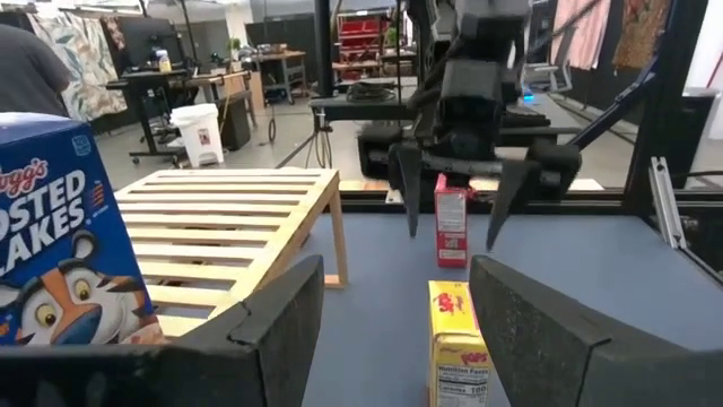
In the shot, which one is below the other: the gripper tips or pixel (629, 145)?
the gripper tips
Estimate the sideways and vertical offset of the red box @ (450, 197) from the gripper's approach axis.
right by 10.3 centimeters, down by 9.9 centimeters
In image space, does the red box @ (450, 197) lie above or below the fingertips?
above
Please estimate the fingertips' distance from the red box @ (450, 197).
39.4 centimeters
